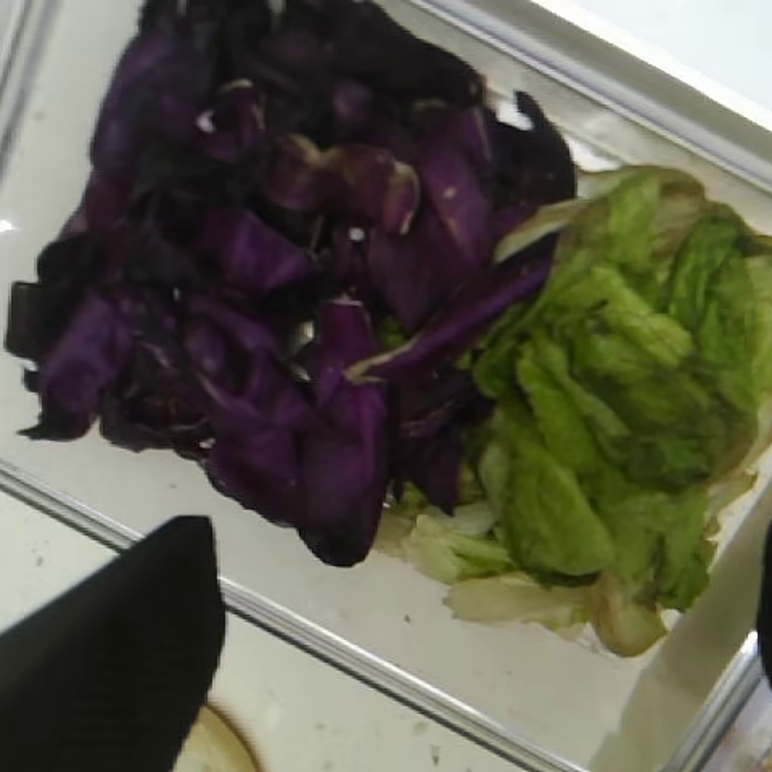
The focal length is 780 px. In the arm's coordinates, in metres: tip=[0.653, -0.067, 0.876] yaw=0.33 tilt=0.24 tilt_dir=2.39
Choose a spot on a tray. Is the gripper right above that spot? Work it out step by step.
Tray: pixel (554, 703)
Where the gripper would land: (515, 476)
Error right in the image ≈ 0.009 m
Error up in the image ≈ -0.081 m
Image right, in the arm's axes = (cos(yaw), sin(yaw)) = (cos(0.33), sin(0.33)) = (0.946, 0.324)
Image up, in the arm's axes = (-sin(yaw), cos(yaw)) = (-0.324, 0.946)
Move = error right * image right + error up * image up = 0.009 * (0.946, 0.324) + (-0.081) * (-0.324, 0.946) = (0.035, -0.074) m
Target = tip + move = (0.653, -0.067) + (0.035, -0.074) = (0.688, -0.141) m
Distance to move = sqrt(0.035^2 + (-0.074)^2) = 0.082 m
Lined up (within 0.02 m)? 0.082 >= 0.02, so no
